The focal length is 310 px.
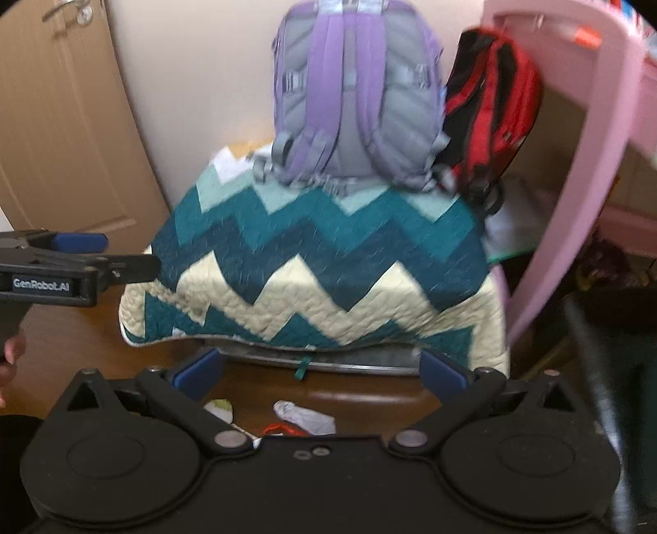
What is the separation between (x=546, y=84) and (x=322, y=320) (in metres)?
0.566

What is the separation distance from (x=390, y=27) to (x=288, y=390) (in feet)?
2.802

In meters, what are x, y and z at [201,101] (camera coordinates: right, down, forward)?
(-0.349, -0.509, 0.717)

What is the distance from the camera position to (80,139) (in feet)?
2.133

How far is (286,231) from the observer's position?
1.696ft

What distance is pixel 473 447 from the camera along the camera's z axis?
5.0cm

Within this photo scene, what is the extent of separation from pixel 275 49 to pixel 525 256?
739 millimetres

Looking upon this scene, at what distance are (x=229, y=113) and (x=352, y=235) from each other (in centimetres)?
56.3

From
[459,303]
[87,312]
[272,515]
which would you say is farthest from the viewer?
[87,312]

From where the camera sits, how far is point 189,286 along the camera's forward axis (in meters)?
0.470

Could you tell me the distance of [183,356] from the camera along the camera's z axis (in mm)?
811

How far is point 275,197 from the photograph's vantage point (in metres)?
0.592

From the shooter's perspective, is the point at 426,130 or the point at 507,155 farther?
the point at 426,130

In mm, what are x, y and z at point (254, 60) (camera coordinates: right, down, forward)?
(-175, -560, 622)

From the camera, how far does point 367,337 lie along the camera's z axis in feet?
1.709

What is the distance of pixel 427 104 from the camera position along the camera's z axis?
503 millimetres

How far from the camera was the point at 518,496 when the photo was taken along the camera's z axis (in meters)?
0.034

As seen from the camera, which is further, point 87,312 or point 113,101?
point 87,312

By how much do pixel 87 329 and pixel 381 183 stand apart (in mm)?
1121

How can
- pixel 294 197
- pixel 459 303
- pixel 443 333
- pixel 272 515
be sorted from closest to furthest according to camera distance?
pixel 272 515, pixel 459 303, pixel 443 333, pixel 294 197

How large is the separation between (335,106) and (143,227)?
2.644 ft

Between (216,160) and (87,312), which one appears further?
(87,312)

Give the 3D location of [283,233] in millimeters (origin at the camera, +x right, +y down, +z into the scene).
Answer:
(-67, -78, 513)
